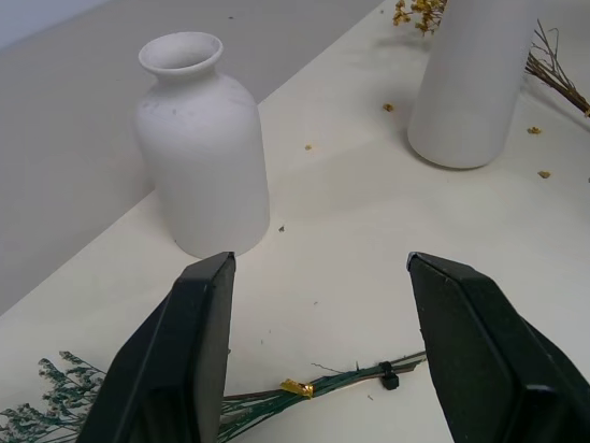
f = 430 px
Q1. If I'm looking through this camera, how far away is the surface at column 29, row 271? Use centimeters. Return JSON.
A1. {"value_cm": 26.7}

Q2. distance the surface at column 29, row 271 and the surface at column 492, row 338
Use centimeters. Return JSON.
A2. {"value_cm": 28.7}

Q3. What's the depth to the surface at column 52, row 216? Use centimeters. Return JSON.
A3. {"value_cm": 30.1}

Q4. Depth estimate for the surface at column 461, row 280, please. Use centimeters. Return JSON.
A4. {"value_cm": 8.0}

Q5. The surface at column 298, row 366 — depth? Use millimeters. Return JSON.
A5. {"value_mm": 223}

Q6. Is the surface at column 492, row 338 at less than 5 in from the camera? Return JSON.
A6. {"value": true}

